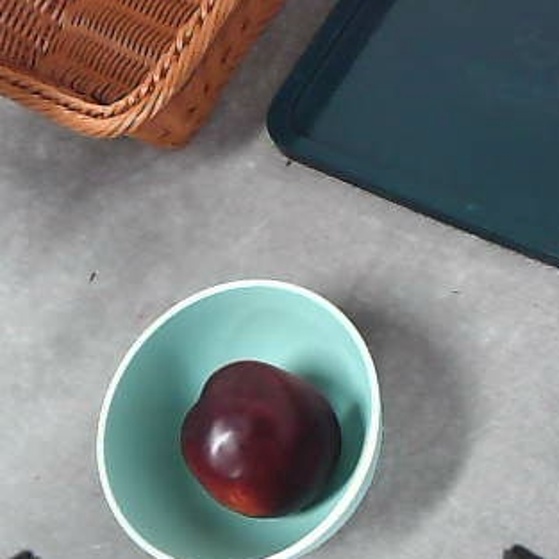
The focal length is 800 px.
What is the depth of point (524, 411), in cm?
32.9
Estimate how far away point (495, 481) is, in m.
0.324
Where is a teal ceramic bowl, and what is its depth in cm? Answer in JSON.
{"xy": [154, 493], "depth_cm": 33.5}
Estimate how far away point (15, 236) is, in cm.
47.2
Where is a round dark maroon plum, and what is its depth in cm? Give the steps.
Pixel: (258, 440)
Edges: (190, 409), (330, 473)
Size in the image = sqrt((330 - 190)^2 + (473 - 409)^2) = 154 px
Actual size: about 6.2 cm
Depth = focal length * actual size / size in the image = 800 * 6.2 / 154 = 32.2 cm
